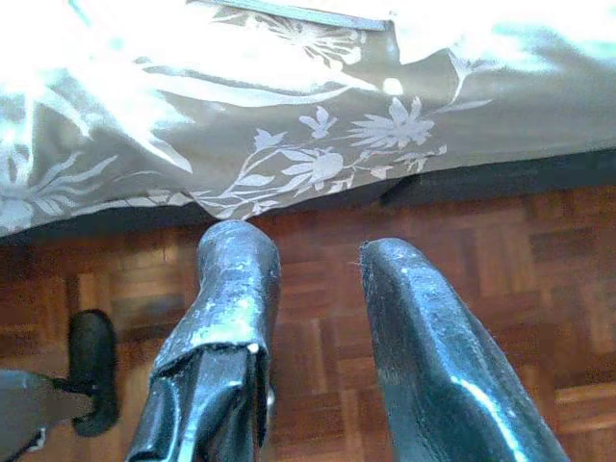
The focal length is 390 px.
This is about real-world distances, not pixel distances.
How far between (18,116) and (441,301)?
32.1 centimetres

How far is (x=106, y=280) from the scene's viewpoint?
26.88 inches

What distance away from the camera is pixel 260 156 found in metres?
0.356

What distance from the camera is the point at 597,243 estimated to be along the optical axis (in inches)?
30.96

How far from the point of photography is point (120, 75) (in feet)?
0.900

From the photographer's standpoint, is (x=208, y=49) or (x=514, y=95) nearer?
(x=208, y=49)

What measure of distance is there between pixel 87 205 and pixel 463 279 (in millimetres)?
659

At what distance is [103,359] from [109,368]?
18 mm

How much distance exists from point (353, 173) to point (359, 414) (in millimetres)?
488

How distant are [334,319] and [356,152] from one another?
1.305 feet

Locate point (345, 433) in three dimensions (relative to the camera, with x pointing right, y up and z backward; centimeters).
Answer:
(8.1, -37.8, -70.4)

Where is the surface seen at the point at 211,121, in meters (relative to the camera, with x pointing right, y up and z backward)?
(-0.072, 0.084, -0.305)

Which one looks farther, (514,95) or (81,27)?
(514,95)

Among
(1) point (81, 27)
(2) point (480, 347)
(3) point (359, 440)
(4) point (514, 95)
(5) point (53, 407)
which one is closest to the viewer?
(2) point (480, 347)

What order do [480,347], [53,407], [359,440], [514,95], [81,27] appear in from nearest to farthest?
1. [480,347]
2. [81,27]
3. [514,95]
4. [53,407]
5. [359,440]

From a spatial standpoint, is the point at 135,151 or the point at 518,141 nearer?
the point at 135,151

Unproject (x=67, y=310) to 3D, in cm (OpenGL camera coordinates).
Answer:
(-41.1, -14.4, -67.7)

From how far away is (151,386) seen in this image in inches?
2.32

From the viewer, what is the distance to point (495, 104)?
1.150 feet

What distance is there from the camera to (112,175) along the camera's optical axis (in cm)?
34.0

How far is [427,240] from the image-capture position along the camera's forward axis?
2.445 feet

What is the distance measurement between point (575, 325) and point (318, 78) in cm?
78.3

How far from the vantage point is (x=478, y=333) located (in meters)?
0.063
